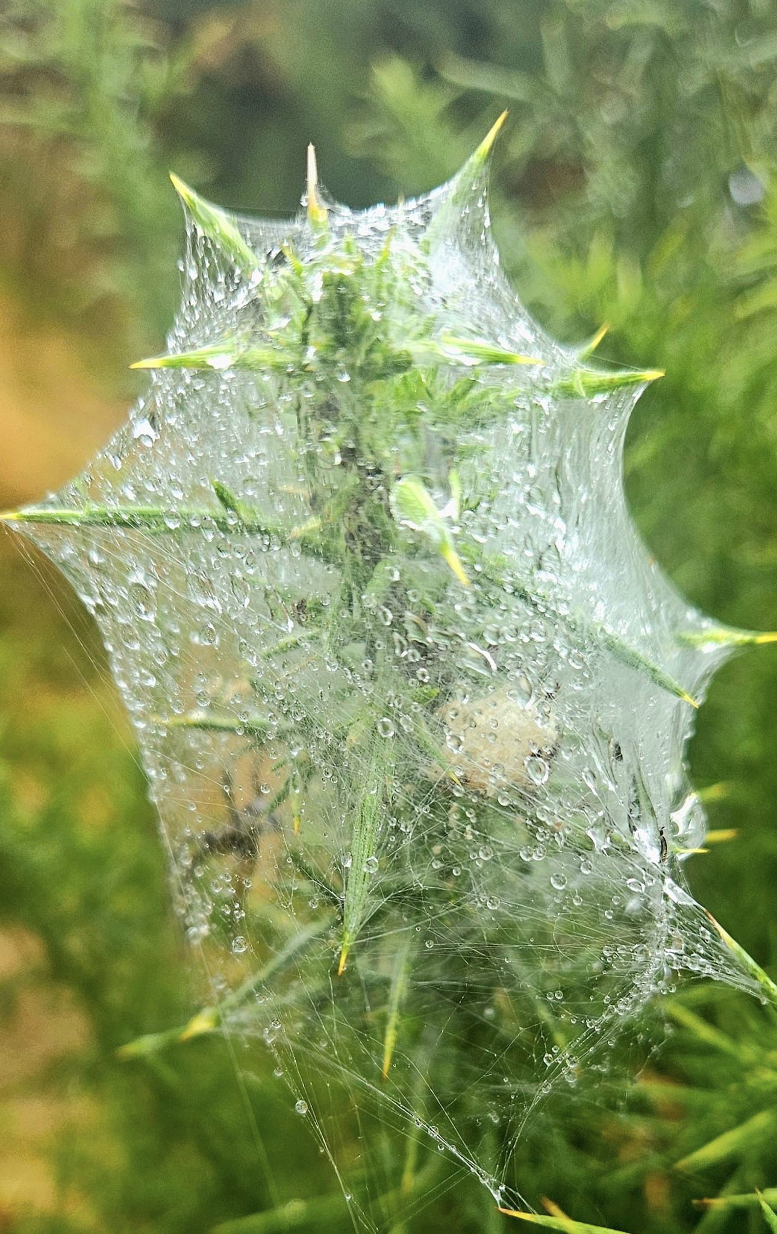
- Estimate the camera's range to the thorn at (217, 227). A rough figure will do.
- 0.12 metres.
